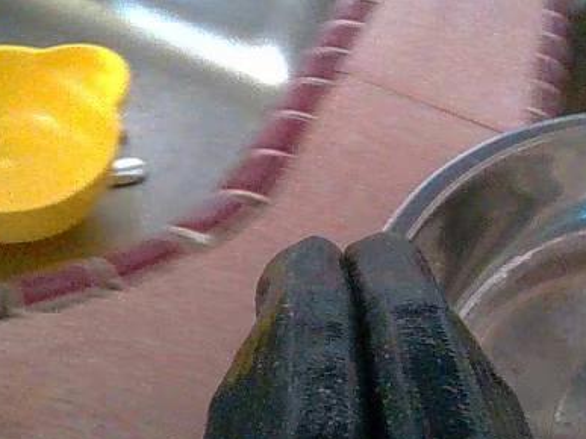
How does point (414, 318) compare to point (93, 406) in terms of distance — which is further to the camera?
point (93, 406)

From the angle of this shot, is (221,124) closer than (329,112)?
No

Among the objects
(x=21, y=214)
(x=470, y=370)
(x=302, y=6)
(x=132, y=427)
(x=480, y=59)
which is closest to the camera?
(x=470, y=370)

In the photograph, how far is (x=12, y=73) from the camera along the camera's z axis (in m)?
0.321

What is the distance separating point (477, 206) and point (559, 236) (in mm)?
31

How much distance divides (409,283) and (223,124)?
1.048 feet

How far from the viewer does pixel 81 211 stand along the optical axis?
11.80 inches

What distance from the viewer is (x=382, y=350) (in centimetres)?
6.6

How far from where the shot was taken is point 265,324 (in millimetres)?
73

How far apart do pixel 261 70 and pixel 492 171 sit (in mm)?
263

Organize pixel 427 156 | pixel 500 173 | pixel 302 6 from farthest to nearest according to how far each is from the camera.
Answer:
pixel 302 6 > pixel 427 156 > pixel 500 173

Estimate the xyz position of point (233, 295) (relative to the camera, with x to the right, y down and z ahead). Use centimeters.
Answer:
(-1.3, 1.8, 13.9)

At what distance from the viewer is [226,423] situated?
62 millimetres

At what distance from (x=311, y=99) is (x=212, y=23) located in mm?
240

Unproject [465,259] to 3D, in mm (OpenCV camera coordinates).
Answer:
(45, 11, 159)

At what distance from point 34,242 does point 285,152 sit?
0.653 ft

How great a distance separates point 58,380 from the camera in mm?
118

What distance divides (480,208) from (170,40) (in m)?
0.311

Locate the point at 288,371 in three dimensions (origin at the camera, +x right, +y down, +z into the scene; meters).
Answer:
(0.000, 0.016, 0.063)

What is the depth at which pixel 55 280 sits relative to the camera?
13.0 cm

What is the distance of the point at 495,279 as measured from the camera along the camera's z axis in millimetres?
167

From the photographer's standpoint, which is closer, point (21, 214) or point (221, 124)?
point (21, 214)

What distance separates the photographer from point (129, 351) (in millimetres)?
126
